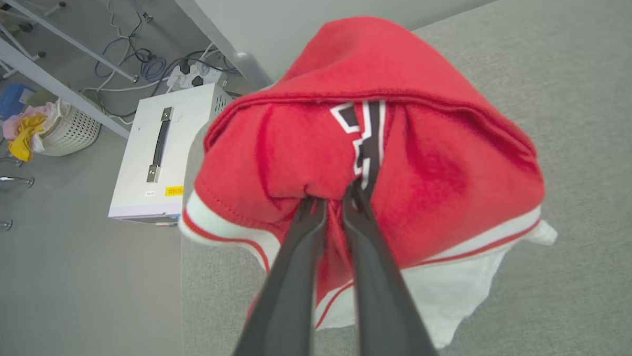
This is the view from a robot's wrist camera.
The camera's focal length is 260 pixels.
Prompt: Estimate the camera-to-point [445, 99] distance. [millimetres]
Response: roughly 86 millimetres

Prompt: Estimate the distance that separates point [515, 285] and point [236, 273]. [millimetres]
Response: roughly 245 millimetres

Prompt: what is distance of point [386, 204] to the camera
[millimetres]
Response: roughly 97 millimetres

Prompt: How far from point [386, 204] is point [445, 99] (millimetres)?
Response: roughly 43 millimetres

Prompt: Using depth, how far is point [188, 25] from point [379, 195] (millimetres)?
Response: roughly 1322 millimetres

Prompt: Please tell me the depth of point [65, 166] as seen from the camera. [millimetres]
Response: roughly 1051 millimetres

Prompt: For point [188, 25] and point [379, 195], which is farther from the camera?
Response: point [188, 25]

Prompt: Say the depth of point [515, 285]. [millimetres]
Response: roughly 183 millimetres

